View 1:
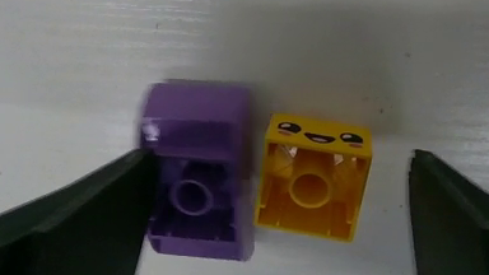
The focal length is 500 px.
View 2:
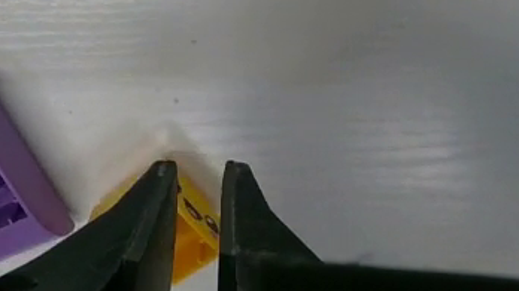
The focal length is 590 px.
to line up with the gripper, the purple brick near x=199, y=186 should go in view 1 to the right.
